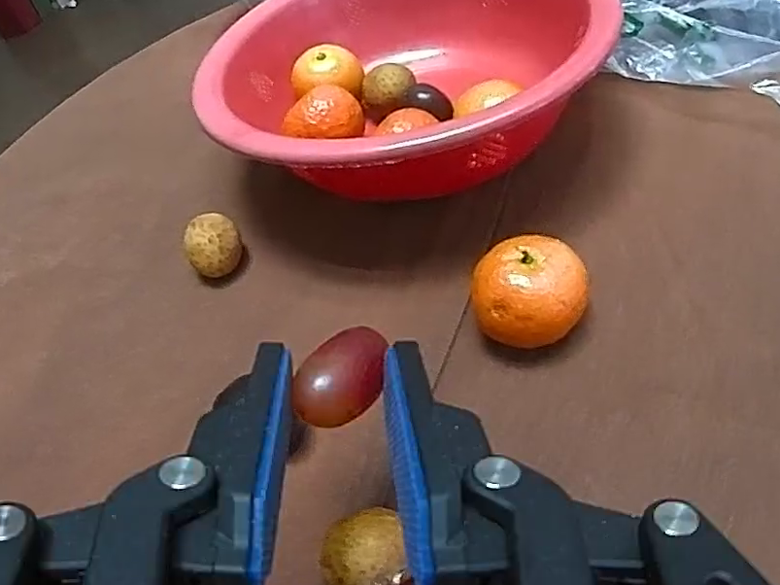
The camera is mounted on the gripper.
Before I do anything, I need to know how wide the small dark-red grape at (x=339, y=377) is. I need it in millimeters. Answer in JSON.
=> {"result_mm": 18}
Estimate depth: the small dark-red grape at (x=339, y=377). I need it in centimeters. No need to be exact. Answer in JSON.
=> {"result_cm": 12}
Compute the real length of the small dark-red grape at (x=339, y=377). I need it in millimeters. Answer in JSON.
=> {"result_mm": 26}
